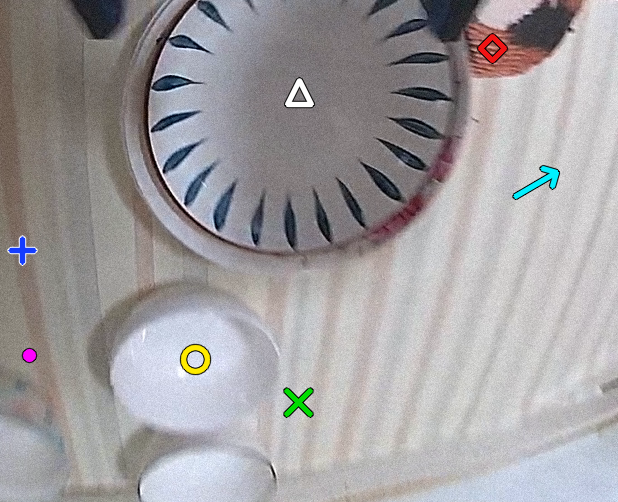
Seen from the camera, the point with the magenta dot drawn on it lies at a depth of 38.0 centimeters.
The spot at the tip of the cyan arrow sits 43.1 centimeters from the camera.
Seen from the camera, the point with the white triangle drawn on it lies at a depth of 31.7 centimeters.
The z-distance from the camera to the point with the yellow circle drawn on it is 41.5 centimeters.
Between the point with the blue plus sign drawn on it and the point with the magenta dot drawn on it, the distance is 9.4 centimeters.
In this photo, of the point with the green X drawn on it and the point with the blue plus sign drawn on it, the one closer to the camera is the point with the blue plus sign drawn on it.
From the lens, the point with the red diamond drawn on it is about 35.4 centimeters away.
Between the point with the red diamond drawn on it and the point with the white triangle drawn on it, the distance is 14.7 centimeters.
